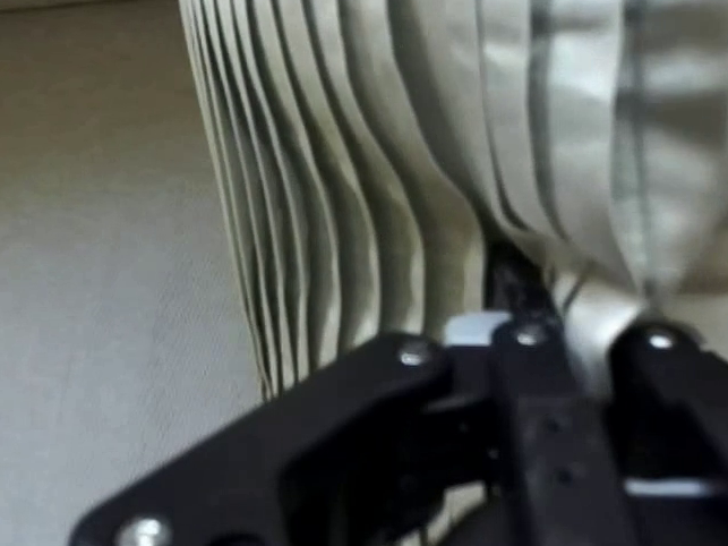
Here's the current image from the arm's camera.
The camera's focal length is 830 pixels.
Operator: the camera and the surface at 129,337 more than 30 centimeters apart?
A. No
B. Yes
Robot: B.
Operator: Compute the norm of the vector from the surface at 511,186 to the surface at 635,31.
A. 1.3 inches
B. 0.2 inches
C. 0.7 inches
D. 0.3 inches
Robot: A.
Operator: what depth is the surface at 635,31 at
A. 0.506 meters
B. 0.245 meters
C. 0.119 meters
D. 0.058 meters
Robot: C.
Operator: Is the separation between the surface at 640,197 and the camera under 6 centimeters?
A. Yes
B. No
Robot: B.
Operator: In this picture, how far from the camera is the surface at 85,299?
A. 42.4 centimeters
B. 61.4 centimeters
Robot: B.
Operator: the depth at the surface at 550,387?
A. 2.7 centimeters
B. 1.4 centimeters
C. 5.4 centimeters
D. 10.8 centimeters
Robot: D.
